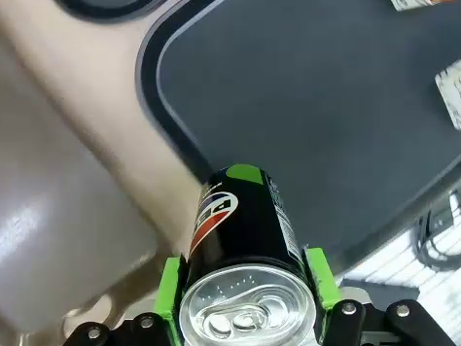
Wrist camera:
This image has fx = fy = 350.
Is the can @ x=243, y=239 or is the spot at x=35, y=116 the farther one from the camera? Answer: the spot at x=35, y=116
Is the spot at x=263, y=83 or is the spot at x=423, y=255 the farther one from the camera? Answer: the spot at x=423, y=255
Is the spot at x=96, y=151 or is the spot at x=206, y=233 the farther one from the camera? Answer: the spot at x=96, y=151
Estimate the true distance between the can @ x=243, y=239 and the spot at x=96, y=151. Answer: approx. 7.5 inches
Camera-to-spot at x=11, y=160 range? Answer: approx. 10.9 inches
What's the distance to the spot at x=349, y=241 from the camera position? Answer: approx. 12.3 inches
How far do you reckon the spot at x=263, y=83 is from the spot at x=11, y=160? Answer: approx. 9.1 inches
